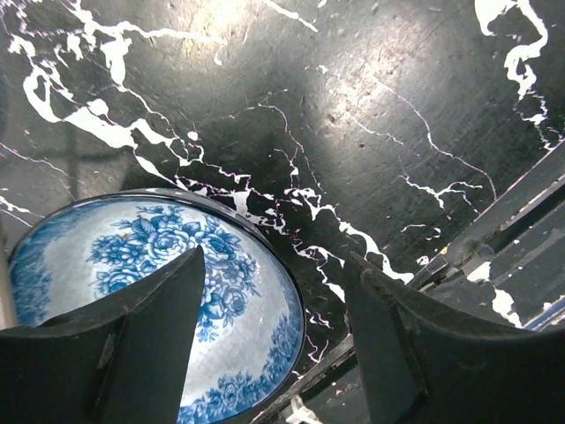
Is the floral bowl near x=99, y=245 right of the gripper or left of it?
left
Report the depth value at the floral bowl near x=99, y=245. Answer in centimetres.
15.8 cm
